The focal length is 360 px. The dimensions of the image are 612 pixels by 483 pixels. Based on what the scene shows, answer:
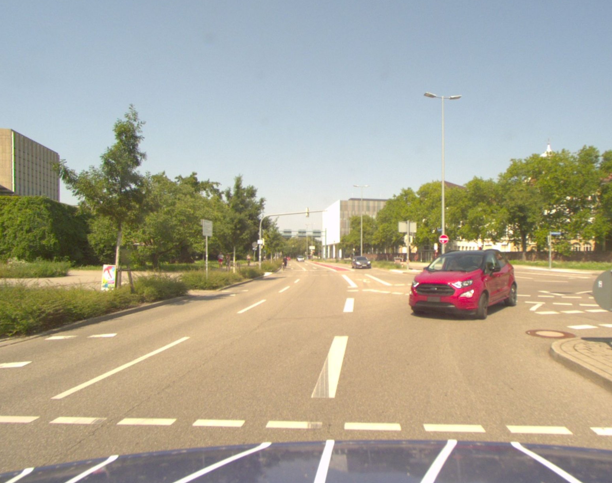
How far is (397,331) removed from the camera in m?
7.72

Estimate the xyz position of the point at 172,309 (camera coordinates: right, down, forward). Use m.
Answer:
(-4.30, 2.24, 11.99)

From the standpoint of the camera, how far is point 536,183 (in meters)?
54.9

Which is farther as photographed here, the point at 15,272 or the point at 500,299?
the point at 15,272

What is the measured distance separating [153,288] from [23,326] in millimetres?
5168

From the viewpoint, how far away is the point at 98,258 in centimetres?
3469

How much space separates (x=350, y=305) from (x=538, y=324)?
5566mm

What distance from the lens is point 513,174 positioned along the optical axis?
59.1m

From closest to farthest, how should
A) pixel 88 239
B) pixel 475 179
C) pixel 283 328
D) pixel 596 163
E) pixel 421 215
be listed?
1. pixel 283 328
2. pixel 88 239
3. pixel 596 163
4. pixel 475 179
5. pixel 421 215

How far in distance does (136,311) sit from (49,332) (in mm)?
2887

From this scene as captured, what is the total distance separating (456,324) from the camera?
825cm

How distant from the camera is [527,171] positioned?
59.8 metres

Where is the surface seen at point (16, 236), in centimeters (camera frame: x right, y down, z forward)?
(-2214, -25, 2948)

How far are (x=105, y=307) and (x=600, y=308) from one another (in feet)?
34.5

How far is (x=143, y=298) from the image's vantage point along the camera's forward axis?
11.8 m

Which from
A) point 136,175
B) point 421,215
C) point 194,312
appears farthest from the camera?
point 421,215

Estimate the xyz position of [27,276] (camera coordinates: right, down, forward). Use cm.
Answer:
(-1538, 200, 2109)

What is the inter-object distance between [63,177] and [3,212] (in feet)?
85.8

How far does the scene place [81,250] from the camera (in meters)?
33.3

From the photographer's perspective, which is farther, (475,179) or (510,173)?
(475,179)

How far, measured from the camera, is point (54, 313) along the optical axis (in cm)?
797

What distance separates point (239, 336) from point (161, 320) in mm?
3394

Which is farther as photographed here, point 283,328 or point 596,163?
point 596,163
